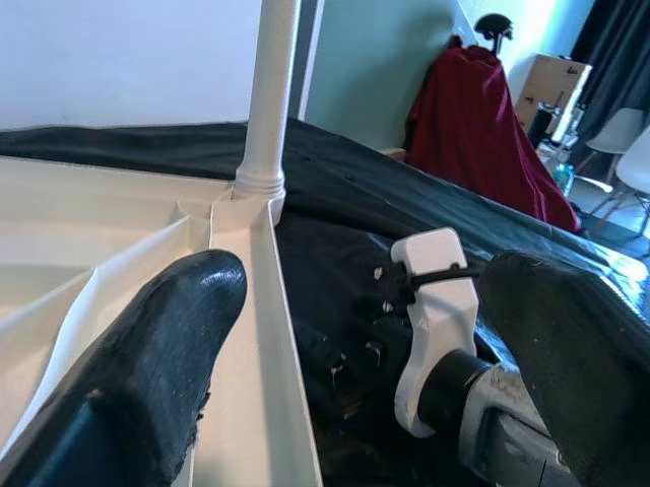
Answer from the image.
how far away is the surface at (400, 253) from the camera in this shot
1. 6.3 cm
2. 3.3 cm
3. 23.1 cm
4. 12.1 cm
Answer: 3.
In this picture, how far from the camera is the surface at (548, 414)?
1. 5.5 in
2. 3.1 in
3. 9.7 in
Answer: 2.
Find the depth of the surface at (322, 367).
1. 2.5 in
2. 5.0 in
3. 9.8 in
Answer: 3.
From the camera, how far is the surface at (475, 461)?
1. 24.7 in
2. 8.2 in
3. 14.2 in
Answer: 2.
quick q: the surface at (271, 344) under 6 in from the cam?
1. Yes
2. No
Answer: 2.
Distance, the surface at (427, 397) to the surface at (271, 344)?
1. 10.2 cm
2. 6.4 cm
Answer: 1.
